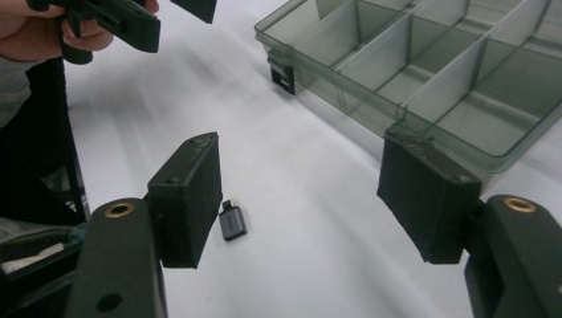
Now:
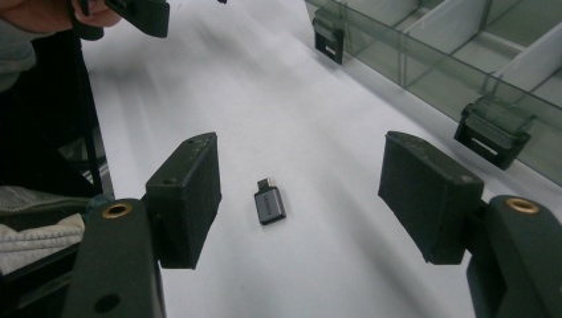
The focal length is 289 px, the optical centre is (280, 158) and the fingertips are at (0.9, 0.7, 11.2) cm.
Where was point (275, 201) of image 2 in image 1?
[237, 220]
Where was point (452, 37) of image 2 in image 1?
[382, 71]
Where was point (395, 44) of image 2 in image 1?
[332, 80]
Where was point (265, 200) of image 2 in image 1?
[228, 219]
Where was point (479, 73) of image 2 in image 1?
[390, 104]
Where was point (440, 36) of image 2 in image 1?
[370, 70]
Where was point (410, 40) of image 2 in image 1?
[341, 77]
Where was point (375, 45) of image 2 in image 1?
[319, 80]
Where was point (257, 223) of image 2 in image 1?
[222, 239]
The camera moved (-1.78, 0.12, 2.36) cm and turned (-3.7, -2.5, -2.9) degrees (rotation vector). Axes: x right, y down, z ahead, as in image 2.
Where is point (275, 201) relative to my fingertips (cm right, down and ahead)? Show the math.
Match in image 1: (237, 220)
Lens distortion: small
Without the rotation = (237, 220) rotated by (3.7, 2.5, 2.9) degrees = (248, 199)
Shift in x = 248 − 275 = -27 px
Pixels from centre = 248 − 280 = -32 px
Depth = (focal length × move right − pixels from centre × move ahead) / shift = (289 × (-1.78) − (-32) × 2.36) / (-27) = (-514.42 − (-75.52)) / (-27) = -438.9 / (-27) = 16.3 cm
Right of the camera = (x − centre x) × depth / focal length = (275 − 280) × 16.3 / 289 = -0.3 cm
Down from the camera = (y − centre y) × depth / focal length = (201 − 158) × 16.3 / 289 = 2.4 cm
Offset = (right, down, depth) − fingertips = (-0.3, 2.4, 16.3) − (0.9, 0.7, 11.2) = (-1.2, 1.7, 5.1) cm
Between the fingers? no
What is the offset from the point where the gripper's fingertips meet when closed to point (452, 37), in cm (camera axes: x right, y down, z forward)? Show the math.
Match in image 1: (382, 71)
Lens distortion: small
Without the rotation = (382, 71) rotated by (3.7, 2.5, 2.9) degrees = (404, 54)
Shift in x = 404 − 452 = -48 px
Pixels from centre = 404 − 280 = 124 px
Depth = (focal length × move right − pixels from centre × move ahead) / shift = (289 × (-1.78) − 124 × 2.36) / (-48) = (-514.42 − 292.64) / (-48) = -807.06 / (-48) = 16.8 cm
Right of the camera = (x − centre x) × depth / focal length = (452 − 280) × 16.8 / 289 = 10.0 cm
Down from the camera = (y − centre y) × depth / focal length = (37 − 158) × 16.8 / 289 = -7.0 cm
Offset = (right, down, depth) − fingertips = (10.0, -7.0, 16.8) − (0.9, 0.7, 11.2) = (9.1, -7.7, 5.6) cm
Between the fingers? no
